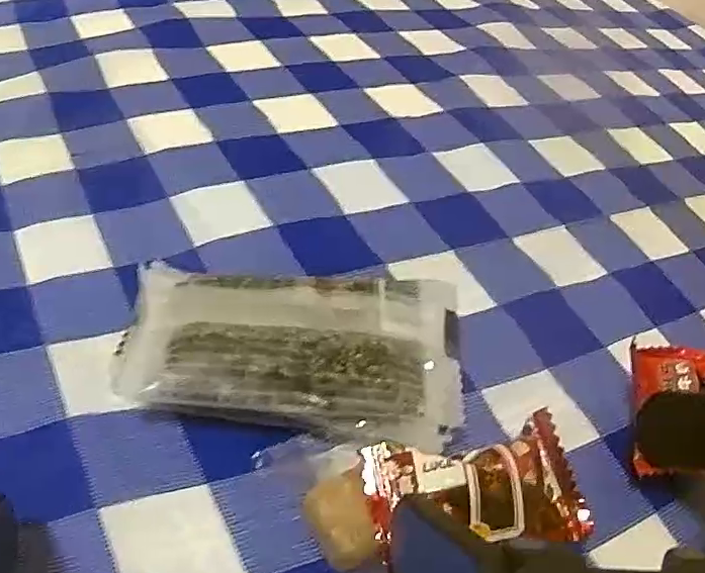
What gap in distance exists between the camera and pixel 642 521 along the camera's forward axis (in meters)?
0.19

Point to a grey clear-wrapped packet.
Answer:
(286, 355)

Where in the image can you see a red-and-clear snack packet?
(468,491)

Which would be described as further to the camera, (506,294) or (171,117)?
(171,117)

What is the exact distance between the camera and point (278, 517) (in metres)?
0.17

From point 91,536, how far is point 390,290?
9.9 cm

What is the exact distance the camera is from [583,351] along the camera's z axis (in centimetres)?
23.4

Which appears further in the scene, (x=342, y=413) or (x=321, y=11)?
(x=321, y=11)

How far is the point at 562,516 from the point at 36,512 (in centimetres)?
12.4

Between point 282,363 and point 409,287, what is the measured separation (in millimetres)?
43

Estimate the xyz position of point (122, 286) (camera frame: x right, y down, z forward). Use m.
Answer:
(-0.068, 0.000, 0.219)

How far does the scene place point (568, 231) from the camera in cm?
28.3

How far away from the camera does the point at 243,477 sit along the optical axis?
0.18 meters

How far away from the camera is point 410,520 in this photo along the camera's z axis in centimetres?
13.4

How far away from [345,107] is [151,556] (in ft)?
0.71

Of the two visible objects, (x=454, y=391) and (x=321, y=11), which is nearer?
(x=454, y=391)

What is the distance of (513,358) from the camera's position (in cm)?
22.6

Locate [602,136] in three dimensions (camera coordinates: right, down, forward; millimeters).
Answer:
(123, -72, 350)

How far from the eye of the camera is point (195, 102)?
0.30 meters
